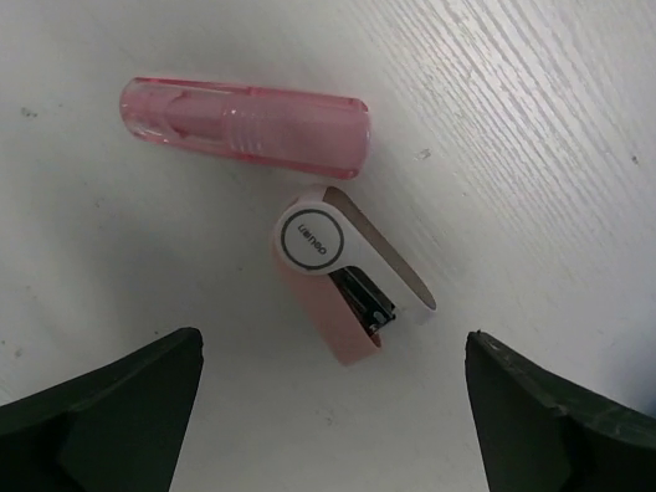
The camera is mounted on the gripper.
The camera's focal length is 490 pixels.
<question>Tell me the distance from the viewpoint to the pink eraser near [306, 132]. A rough figure will do.</question>
<answer>Around 160 mm</answer>
<question>width check, the pink eraser near [306, 132] vs 10 mm: is it wider</question>
<answer>Yep</answer>
<question>Estimate the actual length of the pink eraser near [306, 132]. A rough figure will do.</question>
<answer>Around 86 mm</answer>
